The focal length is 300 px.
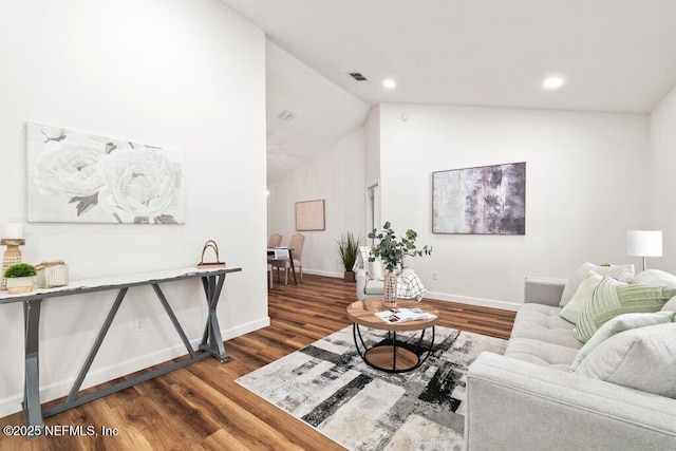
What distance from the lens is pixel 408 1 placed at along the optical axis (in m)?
2.43

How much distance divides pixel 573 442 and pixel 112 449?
80.8 inches

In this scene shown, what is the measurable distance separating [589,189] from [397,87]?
2.65 m

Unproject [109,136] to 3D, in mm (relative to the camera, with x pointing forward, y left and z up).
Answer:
(2244, 1706, 662)

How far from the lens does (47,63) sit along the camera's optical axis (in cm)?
197

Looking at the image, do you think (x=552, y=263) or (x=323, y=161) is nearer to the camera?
(x=552, y=263)

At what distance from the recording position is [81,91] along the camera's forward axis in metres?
2.11

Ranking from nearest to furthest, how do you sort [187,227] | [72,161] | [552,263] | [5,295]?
[5,295] → [72,161] → [187,227] → [552,263]

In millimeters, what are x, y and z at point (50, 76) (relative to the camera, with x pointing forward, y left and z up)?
(1983, 1897, 982)

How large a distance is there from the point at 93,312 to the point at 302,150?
4.97m

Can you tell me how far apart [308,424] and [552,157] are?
3.99 meters

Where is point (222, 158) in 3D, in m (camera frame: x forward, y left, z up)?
(2.98, 1.15, 0.66)

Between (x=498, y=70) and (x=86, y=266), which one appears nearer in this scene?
(x=86, y=266)

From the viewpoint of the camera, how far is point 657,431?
81 centimetres

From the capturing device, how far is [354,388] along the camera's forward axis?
208 cm

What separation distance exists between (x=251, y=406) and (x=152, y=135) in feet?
7.21

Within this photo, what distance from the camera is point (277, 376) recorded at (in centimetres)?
226

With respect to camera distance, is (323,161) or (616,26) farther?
(323,161)

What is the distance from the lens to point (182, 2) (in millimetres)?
2664

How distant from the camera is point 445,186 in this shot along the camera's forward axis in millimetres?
4297

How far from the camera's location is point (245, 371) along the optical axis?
2361mm

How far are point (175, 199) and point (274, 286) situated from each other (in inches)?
126

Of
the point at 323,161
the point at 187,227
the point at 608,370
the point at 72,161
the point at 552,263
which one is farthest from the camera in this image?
the point at 323,161
